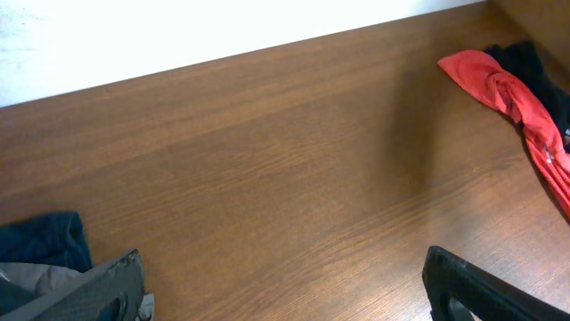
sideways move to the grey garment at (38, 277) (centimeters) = 26.8 left
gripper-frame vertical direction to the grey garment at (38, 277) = down
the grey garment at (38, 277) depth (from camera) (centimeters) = 31.0
